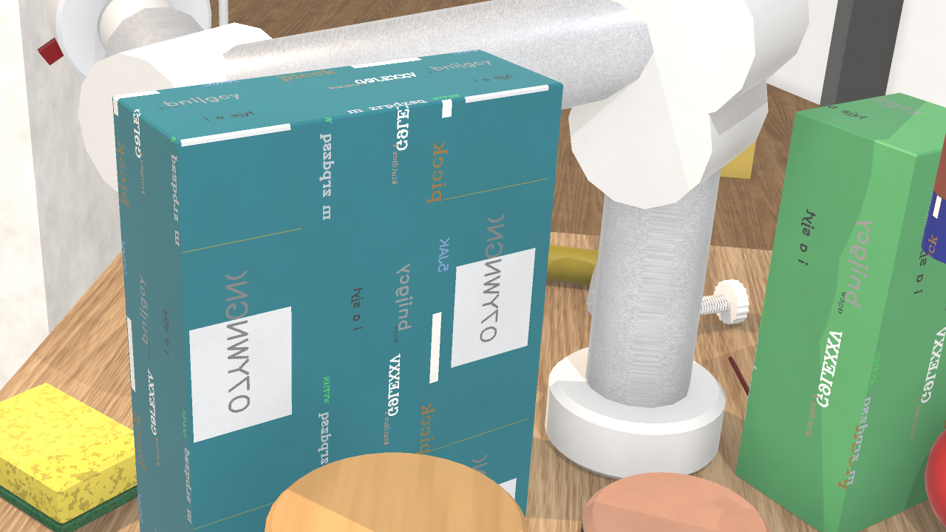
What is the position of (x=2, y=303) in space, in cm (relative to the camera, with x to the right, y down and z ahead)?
(-70.2, 5.6, 188.4)

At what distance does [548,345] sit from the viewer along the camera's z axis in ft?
2.57

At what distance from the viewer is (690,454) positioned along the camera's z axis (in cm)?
64.7

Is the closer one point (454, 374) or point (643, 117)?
point (454, 374)

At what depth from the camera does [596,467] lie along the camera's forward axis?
649 mm

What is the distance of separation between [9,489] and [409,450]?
22.5cm

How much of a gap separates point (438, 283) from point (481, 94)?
0.236 feet

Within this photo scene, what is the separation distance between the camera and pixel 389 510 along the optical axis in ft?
1.31

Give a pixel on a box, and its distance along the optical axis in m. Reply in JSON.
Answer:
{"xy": [851, 319], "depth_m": 0.576}

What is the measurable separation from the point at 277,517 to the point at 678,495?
0.800 feet

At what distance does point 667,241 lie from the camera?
612 millimetres

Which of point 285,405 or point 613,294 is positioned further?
point 613,294

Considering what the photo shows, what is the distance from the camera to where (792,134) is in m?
0.58

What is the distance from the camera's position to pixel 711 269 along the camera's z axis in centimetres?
90.4

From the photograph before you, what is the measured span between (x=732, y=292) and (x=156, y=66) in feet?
1.35

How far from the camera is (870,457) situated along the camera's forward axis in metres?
0.60

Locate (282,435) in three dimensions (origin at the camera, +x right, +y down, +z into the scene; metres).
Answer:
(-0.068, 0.061, 0.452)

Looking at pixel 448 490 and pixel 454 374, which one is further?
pixel 454 374
